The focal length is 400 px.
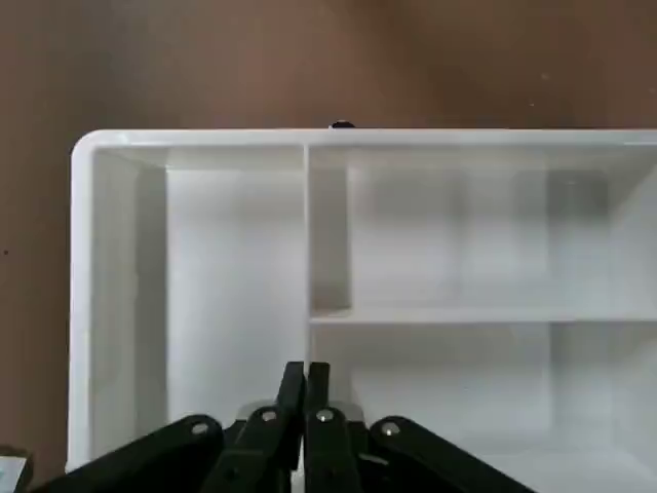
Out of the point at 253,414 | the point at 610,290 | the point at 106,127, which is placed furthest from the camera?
the point at 106,127

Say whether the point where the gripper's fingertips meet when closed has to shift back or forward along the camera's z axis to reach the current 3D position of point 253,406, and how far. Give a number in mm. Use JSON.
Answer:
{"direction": "forward", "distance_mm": 20}

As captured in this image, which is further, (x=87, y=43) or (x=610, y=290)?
(x=87, y=43)

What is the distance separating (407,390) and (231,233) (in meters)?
0.113

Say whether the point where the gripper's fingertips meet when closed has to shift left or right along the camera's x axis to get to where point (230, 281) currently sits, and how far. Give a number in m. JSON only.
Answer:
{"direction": "left", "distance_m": 0.040}

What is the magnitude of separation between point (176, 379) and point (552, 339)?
0.588ft

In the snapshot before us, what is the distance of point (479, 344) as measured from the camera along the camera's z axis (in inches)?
7.40

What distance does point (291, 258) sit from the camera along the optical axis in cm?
19.1

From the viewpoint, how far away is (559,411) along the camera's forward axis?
18.1 cm

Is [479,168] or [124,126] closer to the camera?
[479,168]

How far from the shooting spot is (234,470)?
78mm

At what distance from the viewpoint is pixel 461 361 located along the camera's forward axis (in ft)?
0.616

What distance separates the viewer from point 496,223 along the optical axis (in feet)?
0.627

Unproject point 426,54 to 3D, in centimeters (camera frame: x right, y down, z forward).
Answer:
(7.5, -15.4, 30.9)

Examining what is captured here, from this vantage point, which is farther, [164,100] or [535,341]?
[164,100]

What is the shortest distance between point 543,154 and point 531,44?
19.7 cm

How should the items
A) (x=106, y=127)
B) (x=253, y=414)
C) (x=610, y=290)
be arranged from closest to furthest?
(x=253, y=414), (x=610, y=290), (x=106, y=127)

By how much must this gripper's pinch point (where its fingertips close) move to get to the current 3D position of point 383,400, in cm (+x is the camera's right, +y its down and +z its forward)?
(3.4, 2.0, 3.5)

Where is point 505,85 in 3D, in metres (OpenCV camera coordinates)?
(0.138, -0.131, 0.310)

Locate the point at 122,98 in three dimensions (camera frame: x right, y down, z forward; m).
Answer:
(-0.157, -0.117, 0.299)

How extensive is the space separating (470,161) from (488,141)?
0.018 metres

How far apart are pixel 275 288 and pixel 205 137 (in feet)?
0.244

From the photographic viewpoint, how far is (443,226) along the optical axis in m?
0.192

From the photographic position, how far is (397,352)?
0.190m

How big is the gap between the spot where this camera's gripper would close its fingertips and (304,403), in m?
0.035

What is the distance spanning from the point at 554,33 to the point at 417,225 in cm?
24.4

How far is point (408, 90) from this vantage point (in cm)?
30.7
